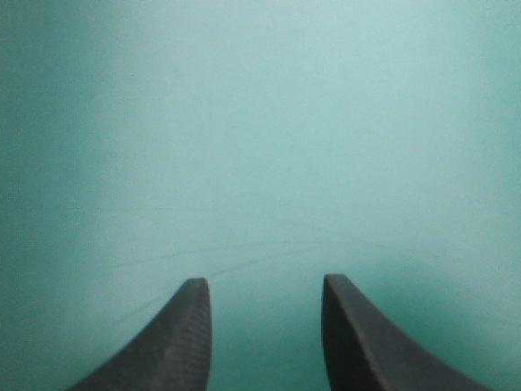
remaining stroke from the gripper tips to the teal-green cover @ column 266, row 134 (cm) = 19.7
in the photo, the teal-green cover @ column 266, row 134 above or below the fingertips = above
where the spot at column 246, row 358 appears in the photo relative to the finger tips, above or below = below
